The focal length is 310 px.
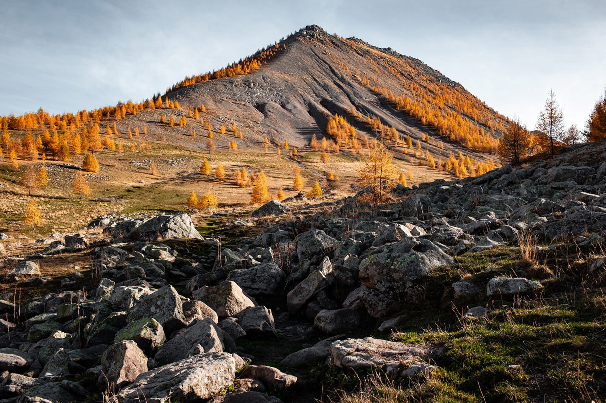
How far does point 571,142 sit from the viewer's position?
73.1 metres

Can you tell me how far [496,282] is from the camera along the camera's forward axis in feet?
27.2

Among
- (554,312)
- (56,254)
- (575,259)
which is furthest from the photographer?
(56,254)

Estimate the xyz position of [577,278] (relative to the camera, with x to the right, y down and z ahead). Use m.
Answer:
(7.01, 1.96, 8.04)

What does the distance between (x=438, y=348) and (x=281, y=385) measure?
339 centimetres

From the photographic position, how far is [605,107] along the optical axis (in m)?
62.9

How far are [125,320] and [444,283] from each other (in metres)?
10.8

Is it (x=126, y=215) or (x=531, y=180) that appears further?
(x=126, y=215)

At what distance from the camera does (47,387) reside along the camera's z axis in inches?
284

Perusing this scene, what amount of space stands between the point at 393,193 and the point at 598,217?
32945 mm

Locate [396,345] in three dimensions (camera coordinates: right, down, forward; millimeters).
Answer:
(2115, 3269, 7129)

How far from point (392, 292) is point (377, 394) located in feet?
17.5

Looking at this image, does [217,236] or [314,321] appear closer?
[314,321]

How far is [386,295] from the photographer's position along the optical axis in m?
10.3

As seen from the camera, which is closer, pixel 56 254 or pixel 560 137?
pixel 56 254

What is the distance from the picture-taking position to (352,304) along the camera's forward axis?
441 inches

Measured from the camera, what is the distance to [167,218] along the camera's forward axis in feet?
92.3

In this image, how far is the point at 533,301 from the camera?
7.32 m

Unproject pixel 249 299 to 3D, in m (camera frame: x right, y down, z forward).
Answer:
(-2.17, 3.94, 12.68)

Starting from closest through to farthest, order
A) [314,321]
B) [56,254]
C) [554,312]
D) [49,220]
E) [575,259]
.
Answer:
[554,312] < [575,259] < [314,321] < [56,254] < [49,220]

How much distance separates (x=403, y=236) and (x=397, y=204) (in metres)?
15.8

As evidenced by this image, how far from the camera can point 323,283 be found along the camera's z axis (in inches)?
498

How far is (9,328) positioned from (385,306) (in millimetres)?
14569
